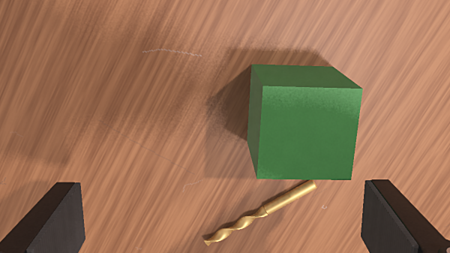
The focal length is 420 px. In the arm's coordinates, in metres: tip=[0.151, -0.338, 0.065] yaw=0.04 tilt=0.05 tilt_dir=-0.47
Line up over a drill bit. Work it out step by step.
Drill bit: at (265, 210)
Where the gripper would land: (218, 152)
Error right in the image ≈ 0.021 m
Error up in the image ≈ -0.028 m
Image right, in the arm's axes = (cos(yaw), sin(yaw)) = (cos(0.04), sin(0.04)) = (0.999, 0.040)
Image up, in the arm's axes = (-sin(yaw), cos(yaw)) = (-0.040, 0.999)
Move = error right * image right + error up * image up = 0.021 * (0.999, 0.040) + (-0.028) * (-0.040, 0.999) = (0.022, -0.027) m
New position = tip + move = (0.151, -0.338) + (0.022, -0.027) = (0.173, -0.365) m
Distance to move = sqrt(0.022^2 + (-0.027)^2) = 0.035 m
Lined up to begin with (within 0.02 m)? 0.035 >= 0.02, so no
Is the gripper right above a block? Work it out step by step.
Block: at (302, 122)
Where the gripper would land: (218, 152)
Error right in the image ≈ 0.029 m
Error up in the image ≈ 0.028 m
Image right, in the arm's axes = (cos(yaw), sin(yaw)) = (cos(0.04), sin(0.04)) = (0.999, 0.040)
Image up, in the arm's axes = (-sin(yaw), cos(yaw)) = (-0.040, 0.999)
Move = error right * image right + error up * image up = 0.029 * (0.999, 0.040) + 0.028 * (-0.040, 0.999) = (0.028, 0.029) m
New position = tip + move = (0.151, -0.338) + (0.028, 0.029) = (0.179, -0.309) m
Distance to move = sqrt(0.028^2 + 0.029^2) = 0.040 m
Lined up (within 0.02 m)? 0.040 >= 0.02, so no
